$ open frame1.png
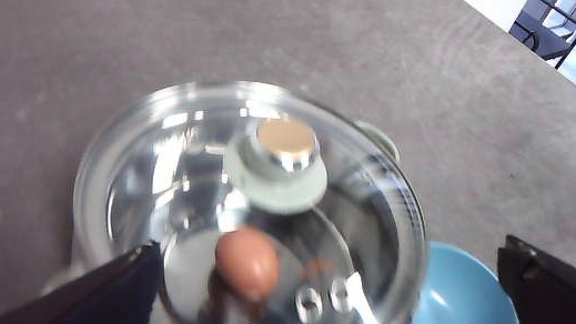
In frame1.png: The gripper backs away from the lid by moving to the right.
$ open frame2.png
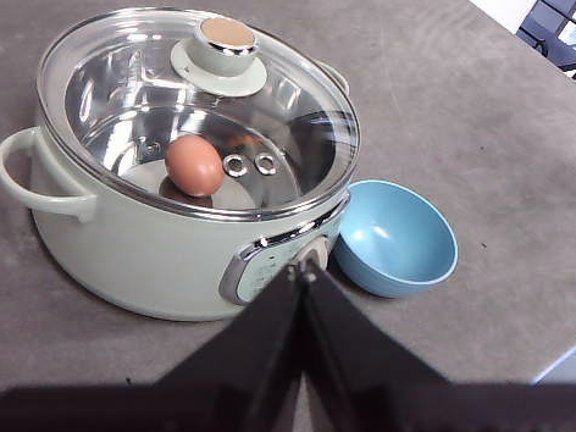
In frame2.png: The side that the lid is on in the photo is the left.
